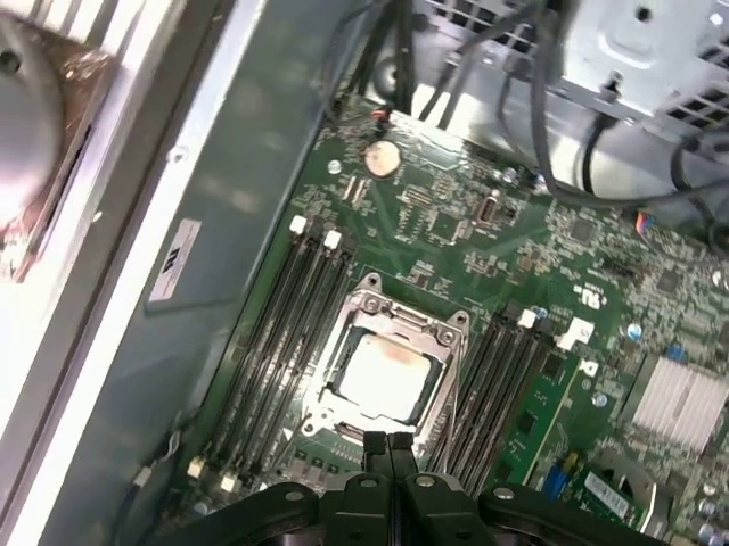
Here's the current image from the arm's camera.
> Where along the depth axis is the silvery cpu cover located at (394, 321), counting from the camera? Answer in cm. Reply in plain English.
Estimated at 25.6 centimetres.
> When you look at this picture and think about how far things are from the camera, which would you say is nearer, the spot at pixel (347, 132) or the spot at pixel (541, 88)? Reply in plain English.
The spot at pixel (541, 88) is closer to the camera.
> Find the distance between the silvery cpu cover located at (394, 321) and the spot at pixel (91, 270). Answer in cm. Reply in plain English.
Estimated: 16.9 centimetres.
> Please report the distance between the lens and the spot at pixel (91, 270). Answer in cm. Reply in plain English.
Around 11.4 centimetres.
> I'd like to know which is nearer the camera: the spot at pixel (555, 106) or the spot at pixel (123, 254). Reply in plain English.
Pretty sure it's the spot at pixel (123, 254).
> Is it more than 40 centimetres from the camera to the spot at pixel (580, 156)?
No.
